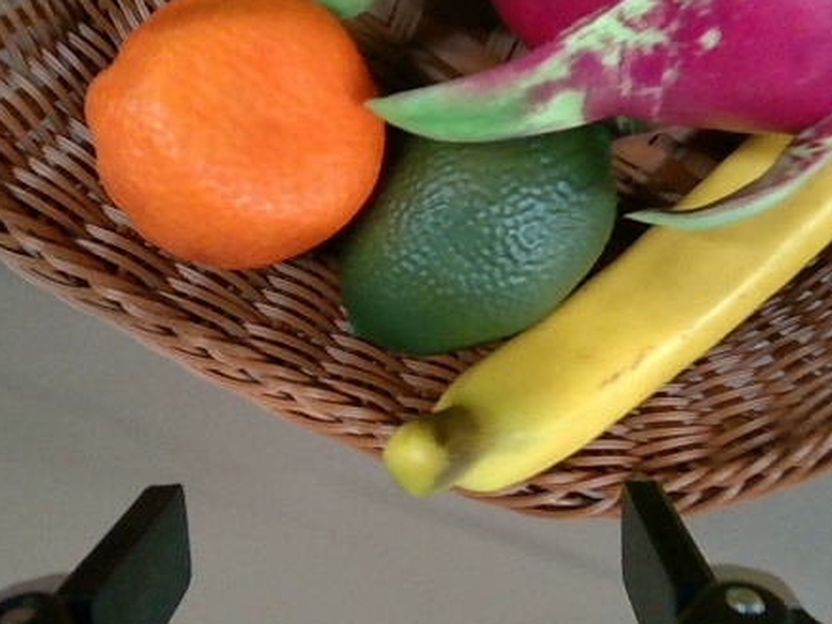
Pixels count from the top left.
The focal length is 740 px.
- The banana within 1.7 inches of the fingers' ends?
- No.
